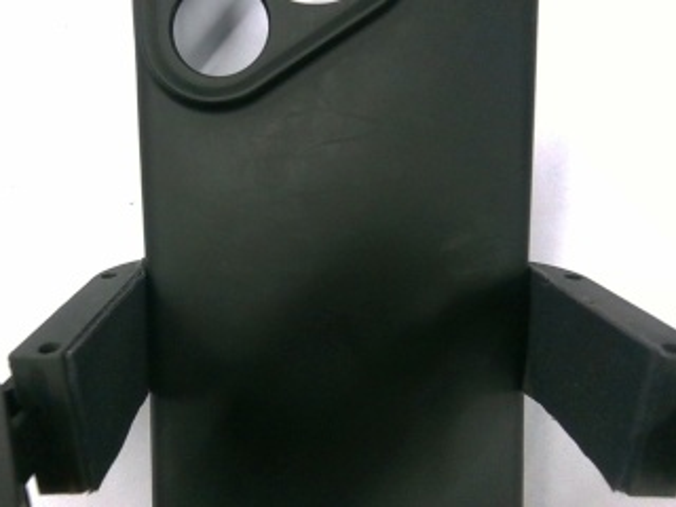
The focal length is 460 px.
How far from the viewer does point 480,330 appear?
84 millimetres

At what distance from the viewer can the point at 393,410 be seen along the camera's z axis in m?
0.085

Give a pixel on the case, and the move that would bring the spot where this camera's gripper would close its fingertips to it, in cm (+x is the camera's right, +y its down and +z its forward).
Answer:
(334, 191), offset (0.0, -1.7, -3.5)

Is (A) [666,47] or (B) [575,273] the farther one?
(A) [666,47]

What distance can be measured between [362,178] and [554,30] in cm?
6.4

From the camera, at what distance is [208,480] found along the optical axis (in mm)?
85

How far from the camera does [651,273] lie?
0.111m

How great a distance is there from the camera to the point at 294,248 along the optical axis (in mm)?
79

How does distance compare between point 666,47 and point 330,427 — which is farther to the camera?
point 666,47

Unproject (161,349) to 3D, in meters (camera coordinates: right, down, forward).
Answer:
(-0.032, 0.018, 0.081)

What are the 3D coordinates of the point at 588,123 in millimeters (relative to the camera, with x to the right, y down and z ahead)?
(56, -29, 108)

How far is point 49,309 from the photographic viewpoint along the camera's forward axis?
0.327 feet

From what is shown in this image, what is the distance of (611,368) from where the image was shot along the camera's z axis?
0.071 m

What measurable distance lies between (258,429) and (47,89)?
0.088 meters

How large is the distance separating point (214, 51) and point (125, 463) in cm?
8.3

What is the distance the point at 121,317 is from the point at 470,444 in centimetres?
6.7

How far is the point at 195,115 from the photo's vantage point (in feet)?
0.247
